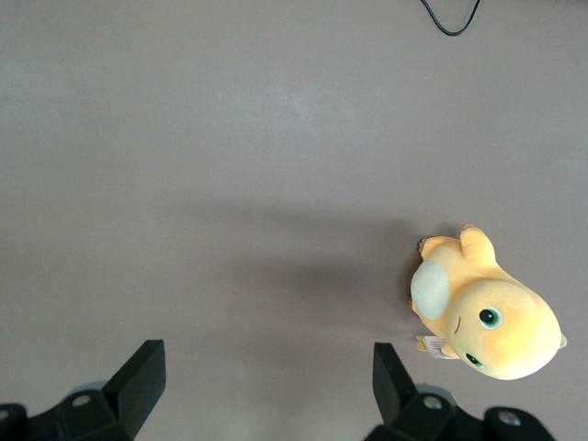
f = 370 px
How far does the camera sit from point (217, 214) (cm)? Approximately 58.3 centimetres.
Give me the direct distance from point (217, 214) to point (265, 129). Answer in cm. Approximately 15.5 centimetres.
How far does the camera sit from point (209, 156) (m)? Approximately 0.564 metres.
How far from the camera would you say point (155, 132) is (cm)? Approximately 55.7 centimetres.
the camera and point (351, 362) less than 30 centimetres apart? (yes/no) No.
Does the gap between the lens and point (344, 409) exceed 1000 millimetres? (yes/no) No.
